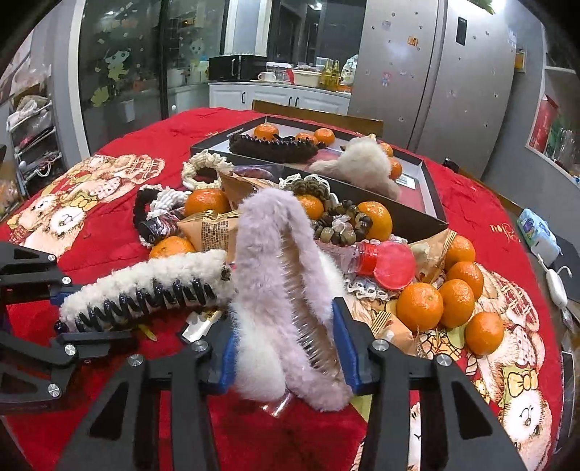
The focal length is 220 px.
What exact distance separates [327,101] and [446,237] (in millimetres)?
1664

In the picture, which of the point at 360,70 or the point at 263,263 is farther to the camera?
the point at 360,70

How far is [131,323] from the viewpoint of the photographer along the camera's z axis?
4.44 inches

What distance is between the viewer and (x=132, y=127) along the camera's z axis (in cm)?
125.7

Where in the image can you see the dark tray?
(428, 214)

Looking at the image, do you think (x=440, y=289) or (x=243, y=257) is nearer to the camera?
(x=243, y=257)

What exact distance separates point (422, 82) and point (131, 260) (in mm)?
1356

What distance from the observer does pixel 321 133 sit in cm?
34.5

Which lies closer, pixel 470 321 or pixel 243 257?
pixel 243 257

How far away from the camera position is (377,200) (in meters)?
0.198

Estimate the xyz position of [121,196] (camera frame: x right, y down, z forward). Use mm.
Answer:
(-216, -64, 223)

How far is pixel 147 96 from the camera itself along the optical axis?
1.213 metres

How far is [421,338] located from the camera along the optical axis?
13.6 cm

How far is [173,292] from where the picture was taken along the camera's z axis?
0.111 metres

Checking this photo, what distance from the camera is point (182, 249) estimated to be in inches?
5.53

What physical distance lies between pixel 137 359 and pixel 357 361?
0.083 m

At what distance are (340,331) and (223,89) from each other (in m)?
2.193

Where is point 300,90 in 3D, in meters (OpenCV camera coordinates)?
(0.087, -1.211, 1.428)
